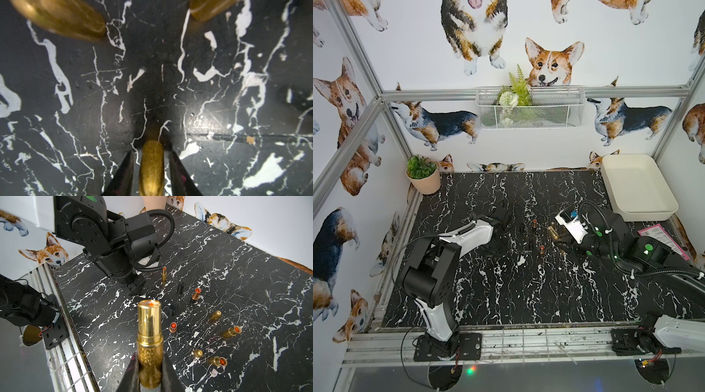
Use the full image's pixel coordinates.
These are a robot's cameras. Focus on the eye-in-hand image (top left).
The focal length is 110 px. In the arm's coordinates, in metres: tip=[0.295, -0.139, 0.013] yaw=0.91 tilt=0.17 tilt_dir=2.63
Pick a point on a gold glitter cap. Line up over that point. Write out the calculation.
Gold glitter cap: at (152, 168)
Going straight down, the gripper lands at: (152, 157)
Offset right in the picture ≈ 0.000 m
Offset up in the picture ≈ 0.009 m, after correcting for the viewing angle (in raw pixels, the point is below the landing spot)
Picture right, in the arm's axes = (cos(yaw), sin(yaw)) = (cos(0.91), sin(0.91)) = (0.614, 0.790)
Picture up, in the arm's axes = (-sin(yaw), cos(yaw)) = (-0.790, 0.614)
Move = offset right * picture right + offset up * picture up = 0.000 * (0.614, 0.790) + 0.009 * (-0.790, 0.614) = (-0.007, 0.006) m
New position = tip + move = (0.295, -0.139) + (-0.007, 0.006) = (0.288, -0.133) m
Distance to move = sqrt((-0.007)^2 + 0.006^2) = 0.009 m
Lined up to begin with (within 0.02 m)? 0.009 < 0.02, so yes
